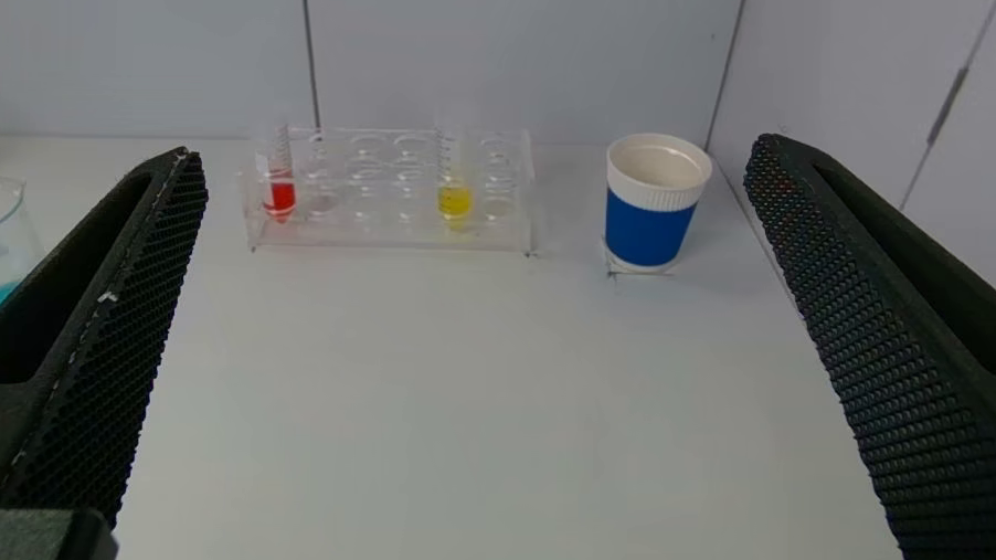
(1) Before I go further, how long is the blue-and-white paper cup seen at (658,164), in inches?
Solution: It measures roughly 4.1 in.
